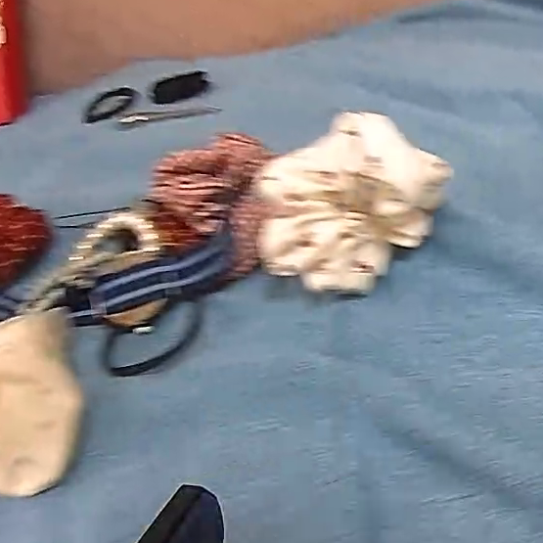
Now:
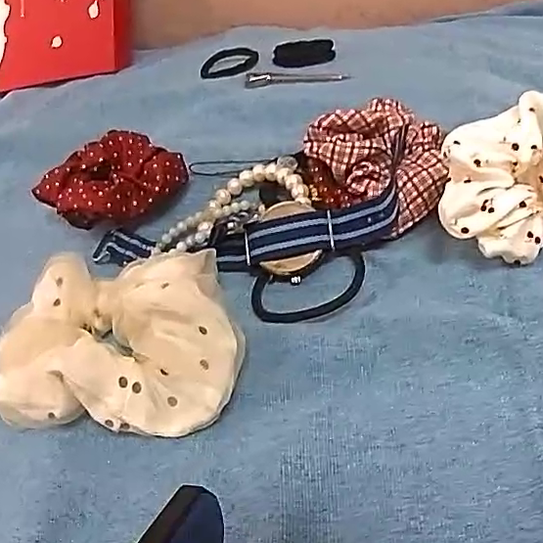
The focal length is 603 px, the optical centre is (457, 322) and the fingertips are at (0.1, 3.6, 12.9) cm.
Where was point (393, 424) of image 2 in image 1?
[213, 475]
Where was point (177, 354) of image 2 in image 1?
[24, 417]
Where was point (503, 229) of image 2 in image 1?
[328, 262]
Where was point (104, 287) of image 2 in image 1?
out of view
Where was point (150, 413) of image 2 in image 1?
[3, 475]
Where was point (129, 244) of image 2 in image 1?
out of view
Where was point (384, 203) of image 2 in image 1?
[220, 244]
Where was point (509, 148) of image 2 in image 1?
[322, 177]
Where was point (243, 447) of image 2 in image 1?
[83, 504]
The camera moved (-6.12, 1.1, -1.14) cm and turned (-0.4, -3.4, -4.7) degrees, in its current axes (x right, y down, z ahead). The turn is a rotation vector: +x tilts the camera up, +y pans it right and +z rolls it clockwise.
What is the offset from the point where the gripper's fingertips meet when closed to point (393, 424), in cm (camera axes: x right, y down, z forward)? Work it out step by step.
Match in image 1: (213, 475)
Lens distortion: too large to triangulate
Estimated depth ~ 23.4 cm
Right of the camera = (x - centre x) * depth / focal length = (393 - 457) * 23.4 / 603 = -2.5 cm
Down from the camera = (y - centre y) * depth / focal length = (424 - 322) * 23.4 / 603 = 4.0 cm
Offset = (right, down, depth) - fingertips = (-2.5, 4.0, 23.4) - (0.1, 3.6, 12.9) = (-2.6, 0.4, 10.5) cm
Between the fingers? no
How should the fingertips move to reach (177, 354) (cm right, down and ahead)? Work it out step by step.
Match in image 1: (24, 417)
Lens distortion: too large to triangulate
Estimated depth ~ 22.7 cm
Right of the camera ~ -11.4 cm
Down from the camera ~ 1.3 cm
Offset = (right, down, depth) - fingertips = (-11.4, 1.3, 22.7) - (0.1, 3.6, 12.9) = (-11.5, -2.3, 9.8) cm
Between the fingers? no
